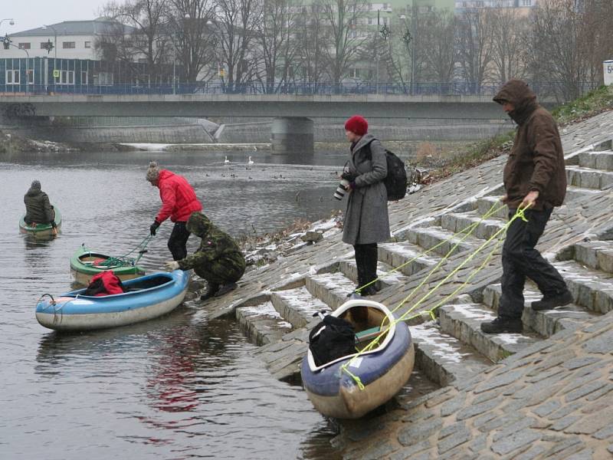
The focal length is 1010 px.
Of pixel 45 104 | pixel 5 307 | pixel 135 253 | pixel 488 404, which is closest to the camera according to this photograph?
pixel 488 404

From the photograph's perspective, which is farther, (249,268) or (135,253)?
(135,253)

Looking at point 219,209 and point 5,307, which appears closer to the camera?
point 5,307

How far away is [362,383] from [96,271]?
8998mm

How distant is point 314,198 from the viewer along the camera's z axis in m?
32.8

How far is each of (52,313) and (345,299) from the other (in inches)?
141

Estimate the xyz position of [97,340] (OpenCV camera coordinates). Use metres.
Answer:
(-2.45, 1.29, 11.81)

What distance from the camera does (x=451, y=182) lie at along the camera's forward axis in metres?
18.1

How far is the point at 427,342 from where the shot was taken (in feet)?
28.1

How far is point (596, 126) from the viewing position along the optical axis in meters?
17.2

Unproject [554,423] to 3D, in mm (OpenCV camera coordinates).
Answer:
(1524, 1190, 6191)

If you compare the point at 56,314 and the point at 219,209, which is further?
the point at 219,209

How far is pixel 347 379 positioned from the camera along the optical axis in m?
7.05

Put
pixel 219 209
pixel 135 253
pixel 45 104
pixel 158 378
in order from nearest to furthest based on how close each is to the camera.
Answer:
1. pixel 158 378
2. pixel 135 253
3. pixel 219 209
4. pixel 45 104

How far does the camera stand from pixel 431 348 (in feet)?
27.5

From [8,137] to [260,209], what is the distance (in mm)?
41774

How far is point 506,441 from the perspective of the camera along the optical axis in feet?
20.5

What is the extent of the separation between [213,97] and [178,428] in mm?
56990

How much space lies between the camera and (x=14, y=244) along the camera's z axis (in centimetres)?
2136

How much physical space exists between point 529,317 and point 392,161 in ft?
8.83

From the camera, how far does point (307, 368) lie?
300 inches

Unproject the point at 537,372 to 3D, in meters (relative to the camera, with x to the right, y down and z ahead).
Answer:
(1.61, 0.99, 7.01)

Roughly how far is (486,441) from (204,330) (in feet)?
20.7
